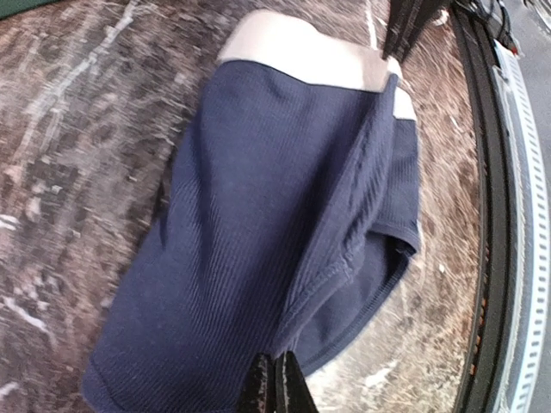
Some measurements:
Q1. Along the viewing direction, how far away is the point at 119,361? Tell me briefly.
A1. I'd estimate 13 centimeters.

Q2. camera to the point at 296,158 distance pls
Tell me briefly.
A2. About 15 centimeters from the camera.

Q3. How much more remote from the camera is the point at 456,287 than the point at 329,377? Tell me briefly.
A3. It's 3 centimeters farther away.

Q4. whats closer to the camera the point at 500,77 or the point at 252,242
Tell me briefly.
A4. The point at 252,242 is in front.

